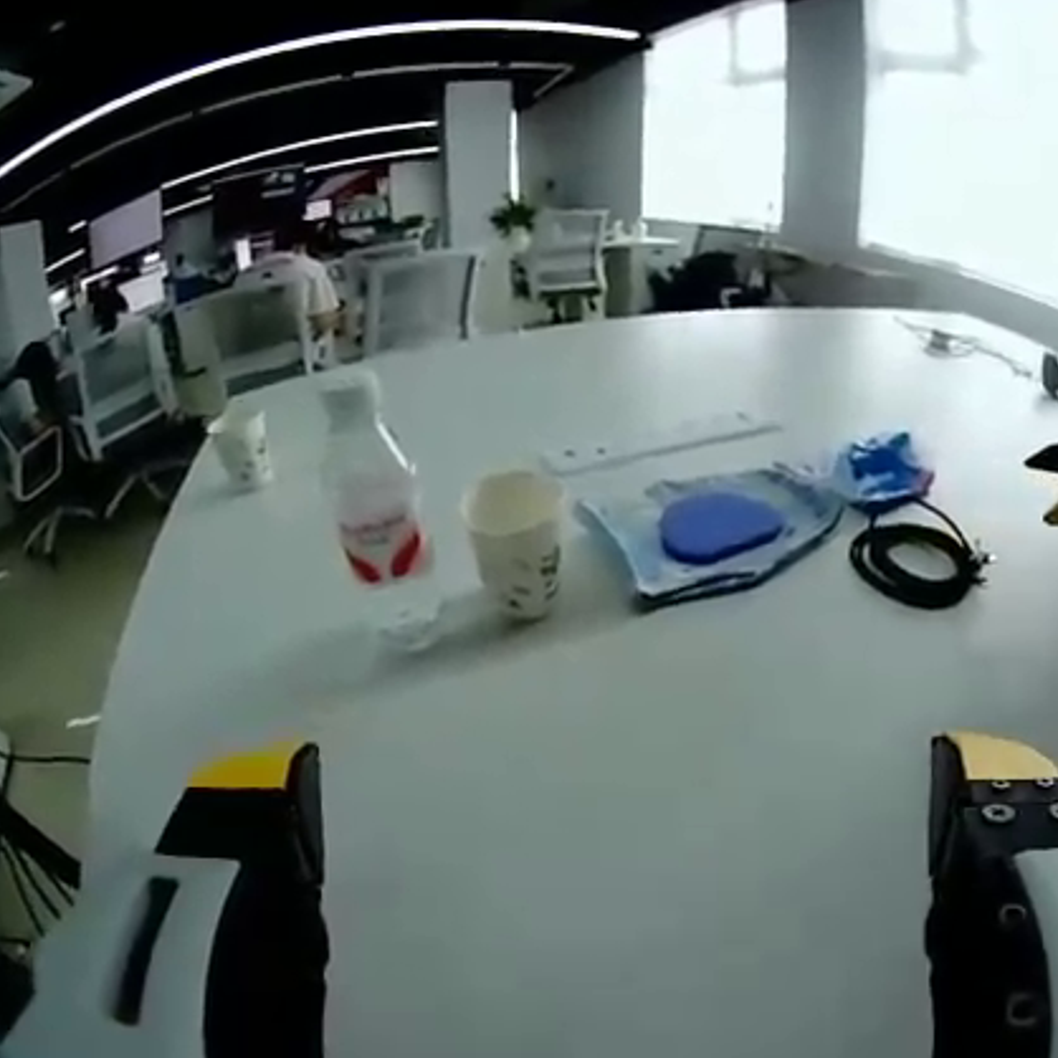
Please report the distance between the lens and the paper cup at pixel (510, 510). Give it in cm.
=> 35.4 cm
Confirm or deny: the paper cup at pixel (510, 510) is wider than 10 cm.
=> no
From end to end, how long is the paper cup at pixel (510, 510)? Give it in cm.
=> 9.7 cm
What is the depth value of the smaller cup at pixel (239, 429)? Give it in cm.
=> 48.0 cm
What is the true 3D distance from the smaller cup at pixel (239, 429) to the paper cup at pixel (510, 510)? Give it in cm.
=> 37.5 cm
